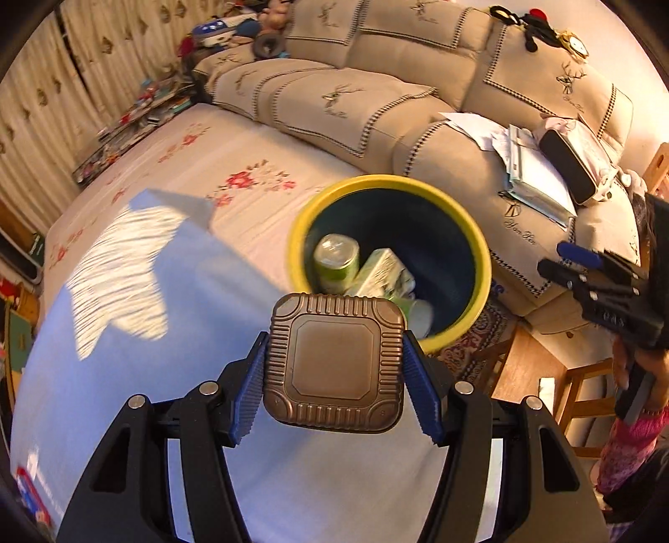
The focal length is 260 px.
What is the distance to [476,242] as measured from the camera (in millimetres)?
280

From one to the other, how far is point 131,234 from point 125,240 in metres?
0.010

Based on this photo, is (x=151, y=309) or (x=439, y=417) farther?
(x=151, y=309)

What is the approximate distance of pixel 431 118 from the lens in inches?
32.53

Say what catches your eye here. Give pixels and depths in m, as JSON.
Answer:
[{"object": "blue cloth", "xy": [208, 292], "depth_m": 0.209}, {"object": "green can", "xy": [336, 262], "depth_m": 0.330}, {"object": "brown ribbed square tin", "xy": [336, 361], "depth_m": 0.099}, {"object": "green-white carton", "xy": [376, 272], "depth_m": 0.362}]

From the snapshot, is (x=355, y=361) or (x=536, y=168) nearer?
(x=355, y=361)

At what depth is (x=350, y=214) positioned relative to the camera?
13.93 inches

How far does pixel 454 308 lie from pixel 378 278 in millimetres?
117

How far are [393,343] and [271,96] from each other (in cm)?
134.5

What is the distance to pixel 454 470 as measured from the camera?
0.042m

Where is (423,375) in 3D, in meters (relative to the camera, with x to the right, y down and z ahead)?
(0.031, 0.035, 0.081)

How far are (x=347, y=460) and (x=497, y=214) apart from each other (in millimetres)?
743

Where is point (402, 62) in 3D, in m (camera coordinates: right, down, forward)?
(0.351, -1.083, 0.936)

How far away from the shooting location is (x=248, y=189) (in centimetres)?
101.2

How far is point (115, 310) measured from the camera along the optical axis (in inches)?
7.78

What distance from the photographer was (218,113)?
1.435 m

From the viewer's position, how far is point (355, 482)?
13.9cm

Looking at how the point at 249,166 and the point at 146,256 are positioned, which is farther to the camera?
the point at 249,166
